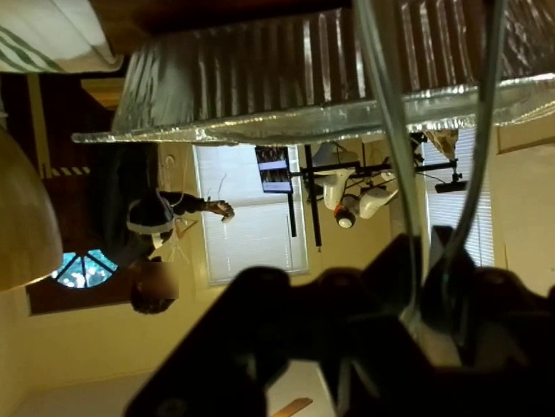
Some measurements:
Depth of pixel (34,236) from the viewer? 0.26 metres
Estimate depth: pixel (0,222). 0.23 metres
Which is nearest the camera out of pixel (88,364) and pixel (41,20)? pixel (41,20)
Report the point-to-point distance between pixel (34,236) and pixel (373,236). 4.33 metres
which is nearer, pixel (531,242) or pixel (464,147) pixel (531,242)
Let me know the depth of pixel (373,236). 4.46 metres
